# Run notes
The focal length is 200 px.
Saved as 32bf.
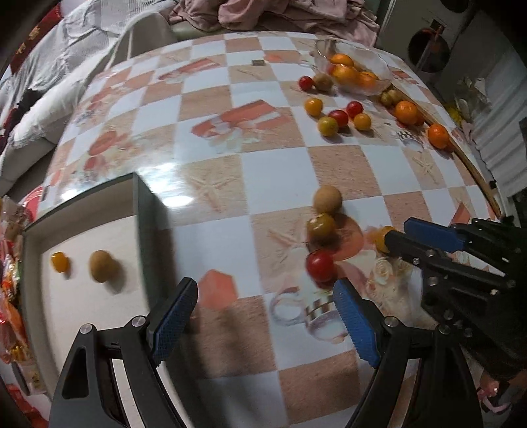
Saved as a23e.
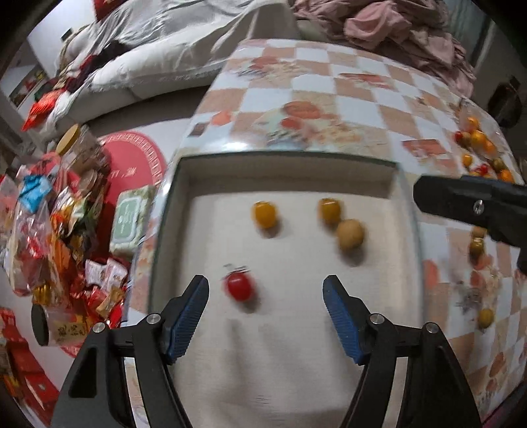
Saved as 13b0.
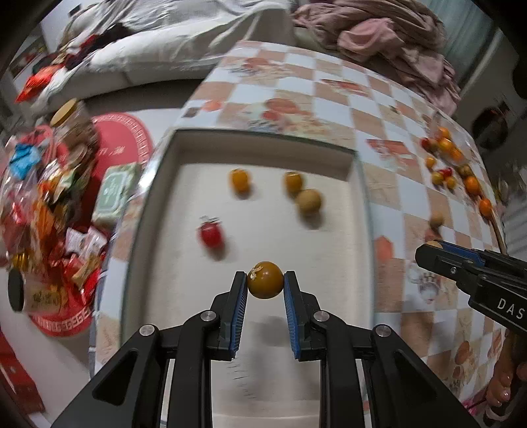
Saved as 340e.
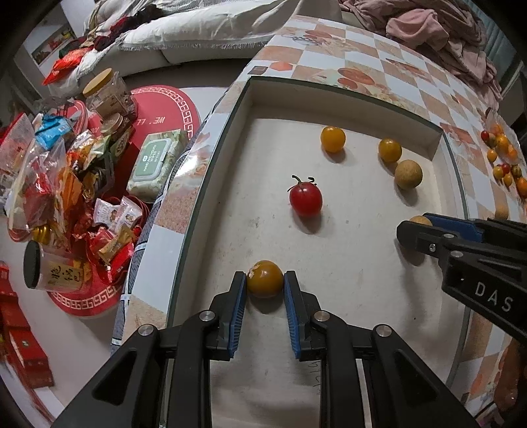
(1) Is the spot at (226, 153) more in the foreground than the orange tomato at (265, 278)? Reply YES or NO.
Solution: NO.
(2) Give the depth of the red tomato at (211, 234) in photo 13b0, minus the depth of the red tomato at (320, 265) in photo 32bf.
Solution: 3.1 centimetres.
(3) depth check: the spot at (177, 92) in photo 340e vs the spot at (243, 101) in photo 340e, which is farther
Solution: The spot at (177, 92) in photo 340e.
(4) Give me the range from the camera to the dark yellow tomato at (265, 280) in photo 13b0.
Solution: Roughly 11.2 centimetres.
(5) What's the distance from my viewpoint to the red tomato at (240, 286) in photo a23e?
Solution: Roughly 13.9 centimetres.
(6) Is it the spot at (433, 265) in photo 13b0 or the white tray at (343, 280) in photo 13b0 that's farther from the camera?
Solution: The white tray at (343, 280) in photo 13b0.
